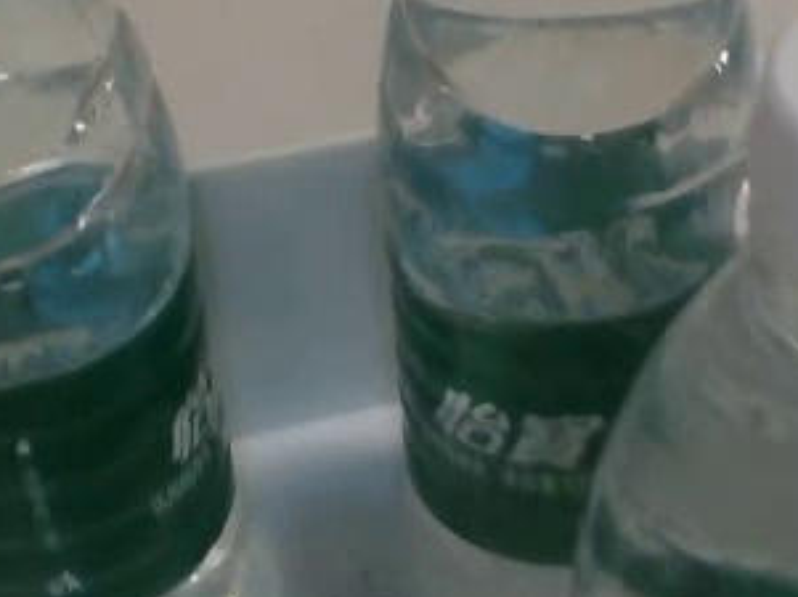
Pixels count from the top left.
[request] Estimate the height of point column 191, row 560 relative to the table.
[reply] It's 4.0 cm up.
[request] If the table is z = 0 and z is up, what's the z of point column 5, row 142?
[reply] It's 13.6 cm up.
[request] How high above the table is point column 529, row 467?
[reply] It's 6.4 cm up.
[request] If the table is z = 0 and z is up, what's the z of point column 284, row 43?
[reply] Its height is 0.0 cm.
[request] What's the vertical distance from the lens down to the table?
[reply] The camera is at 27.2 cm.
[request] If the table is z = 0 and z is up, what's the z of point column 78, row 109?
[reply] It's 13.6 cm up.
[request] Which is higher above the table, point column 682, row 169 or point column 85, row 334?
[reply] It's point column 682, row 169.
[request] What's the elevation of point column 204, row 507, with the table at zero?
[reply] It's 5.0 cm up.
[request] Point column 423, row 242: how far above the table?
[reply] It's 10.6 cm up.
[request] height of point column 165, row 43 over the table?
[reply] It's 0.0 cm up.
